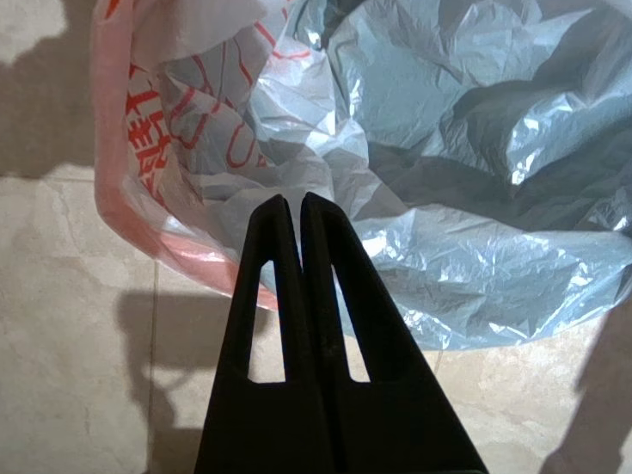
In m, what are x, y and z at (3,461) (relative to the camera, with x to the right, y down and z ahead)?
(-0.350, 0.252, 0.575)

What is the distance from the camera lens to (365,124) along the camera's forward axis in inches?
13.94

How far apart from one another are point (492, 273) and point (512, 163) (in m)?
0.061

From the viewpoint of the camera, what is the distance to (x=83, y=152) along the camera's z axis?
1.530ft

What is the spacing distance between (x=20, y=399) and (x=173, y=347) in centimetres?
17.6

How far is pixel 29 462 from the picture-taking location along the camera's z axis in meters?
0.582

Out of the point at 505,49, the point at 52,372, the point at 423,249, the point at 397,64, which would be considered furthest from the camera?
the point at 52,372

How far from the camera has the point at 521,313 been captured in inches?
10.23

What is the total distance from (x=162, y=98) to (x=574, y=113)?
193mm

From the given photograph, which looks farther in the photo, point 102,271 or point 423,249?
point 102,271

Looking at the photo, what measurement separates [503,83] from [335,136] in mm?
94

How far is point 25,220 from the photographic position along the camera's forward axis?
0.481m

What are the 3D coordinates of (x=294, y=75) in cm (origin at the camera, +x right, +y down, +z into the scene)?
(-1.5, -9.8, 33.9)

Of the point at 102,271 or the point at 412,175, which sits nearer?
the point at 412,175

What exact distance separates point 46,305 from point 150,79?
1.321ft

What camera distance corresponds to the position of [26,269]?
1.636 feet

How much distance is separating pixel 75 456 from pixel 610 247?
0.571m

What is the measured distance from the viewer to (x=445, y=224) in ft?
0.841

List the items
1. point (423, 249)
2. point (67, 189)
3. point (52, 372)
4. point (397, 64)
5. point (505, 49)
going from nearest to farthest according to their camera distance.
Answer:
point (423, 249), point (505, 49), point (397, 64), point (67, 189), point (52, 372)

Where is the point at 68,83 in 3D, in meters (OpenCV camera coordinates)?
(-0.211, -0.130, 0.446)

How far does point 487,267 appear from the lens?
255mm

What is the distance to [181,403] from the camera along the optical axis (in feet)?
1.913

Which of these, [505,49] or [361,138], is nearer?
[505,49]
